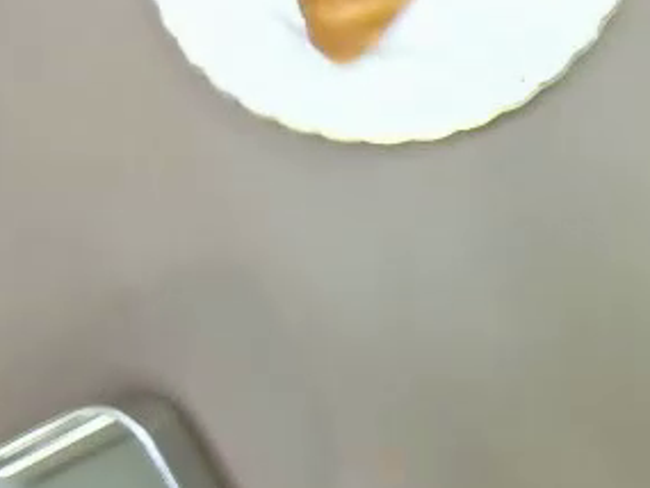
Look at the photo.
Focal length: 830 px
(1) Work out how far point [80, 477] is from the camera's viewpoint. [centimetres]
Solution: 41.1 cm
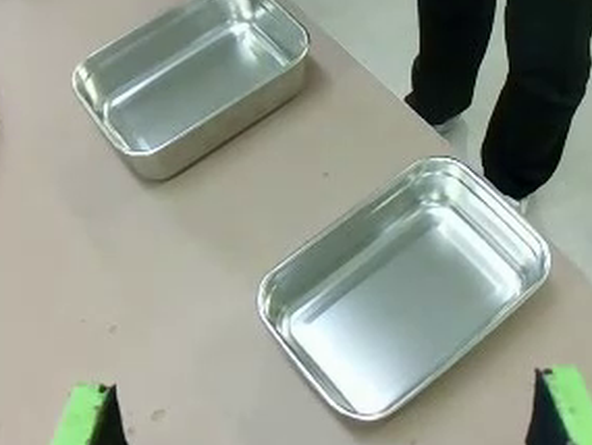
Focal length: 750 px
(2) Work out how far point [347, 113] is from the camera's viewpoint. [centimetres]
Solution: 63.4 cm
